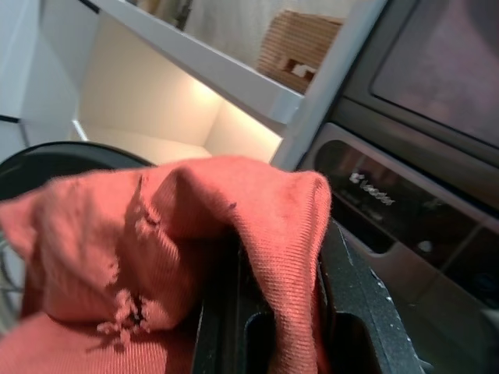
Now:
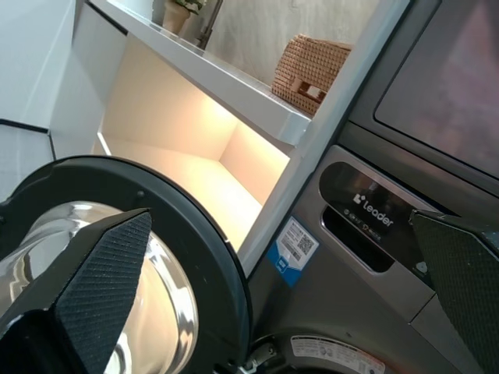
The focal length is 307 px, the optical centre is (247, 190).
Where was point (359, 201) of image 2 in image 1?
[356, 180]
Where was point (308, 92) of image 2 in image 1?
[294, 71]
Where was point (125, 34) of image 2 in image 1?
[97, 12]
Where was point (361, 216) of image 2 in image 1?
[359, 197]
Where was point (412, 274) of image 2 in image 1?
[415, 254]
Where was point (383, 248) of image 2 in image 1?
[383, 228]
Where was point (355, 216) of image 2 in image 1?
[353, 196]
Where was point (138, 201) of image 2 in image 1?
hidden
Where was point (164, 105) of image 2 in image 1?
[144, 89]
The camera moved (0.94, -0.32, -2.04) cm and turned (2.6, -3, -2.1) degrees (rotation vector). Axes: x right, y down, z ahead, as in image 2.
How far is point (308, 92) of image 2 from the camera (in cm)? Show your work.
Same point in image 1: (294, 71)
Lens distortion: small
With the camera's turn undone = (294, 71) rotated by (-2.6, 3, 2.1) degrees = (314, 88)
Shift in x = 314 - 308 = 6 px, too small to triangulate
Depth ≈ 61.2 cm
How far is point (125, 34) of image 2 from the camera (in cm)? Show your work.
Same point in image 1: (97, 12)
Lens distortion: small
With the camera's turn undone = (97, 12) rotated by (-2.6, 3, 2.1) degrees = (126, 29)
Shift in y = 29 - 34 = -5 px, too small to triangulate
Depth ≈ 84.6 cm
